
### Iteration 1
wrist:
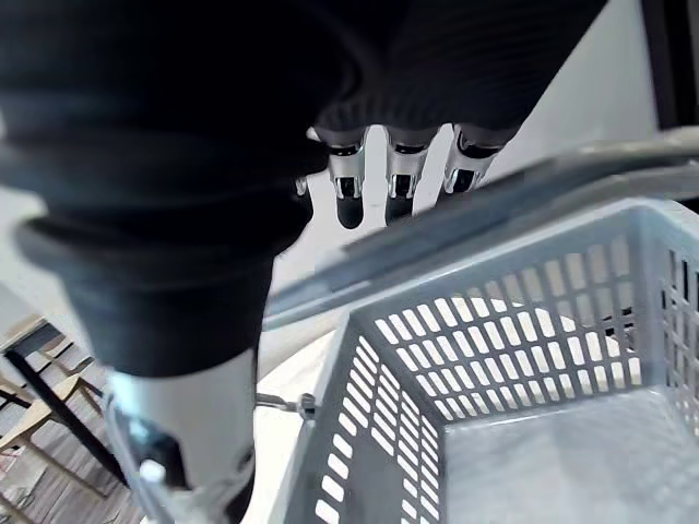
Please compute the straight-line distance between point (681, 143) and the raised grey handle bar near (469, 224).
2.2 in

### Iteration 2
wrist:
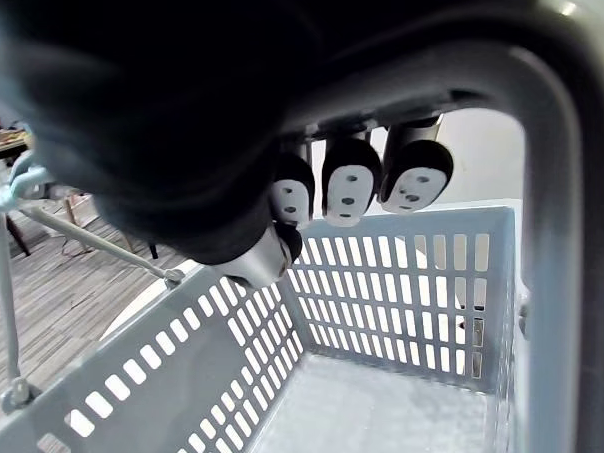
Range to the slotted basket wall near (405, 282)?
10.5 in
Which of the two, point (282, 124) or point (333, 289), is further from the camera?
Point (333, 289)
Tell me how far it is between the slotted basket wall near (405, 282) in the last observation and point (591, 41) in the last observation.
9.6 in
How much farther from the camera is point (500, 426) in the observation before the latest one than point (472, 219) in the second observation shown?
4.2 in
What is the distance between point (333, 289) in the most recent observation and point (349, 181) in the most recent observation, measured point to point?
8.9 in
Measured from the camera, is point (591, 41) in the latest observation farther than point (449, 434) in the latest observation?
No
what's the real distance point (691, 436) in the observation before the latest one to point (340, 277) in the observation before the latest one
12.9 in
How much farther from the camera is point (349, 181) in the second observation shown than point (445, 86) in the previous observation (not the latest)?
1.1 in
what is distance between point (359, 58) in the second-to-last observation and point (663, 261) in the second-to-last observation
10.9 in
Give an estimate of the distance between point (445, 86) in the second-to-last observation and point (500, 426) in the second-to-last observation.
14.0 in
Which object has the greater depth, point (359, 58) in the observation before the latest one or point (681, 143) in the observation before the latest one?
Point (681, 143) in the observation before the latest one
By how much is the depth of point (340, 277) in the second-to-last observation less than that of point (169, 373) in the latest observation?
4.2 in
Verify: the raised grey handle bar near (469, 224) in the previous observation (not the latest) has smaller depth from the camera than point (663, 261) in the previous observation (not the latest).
Yes
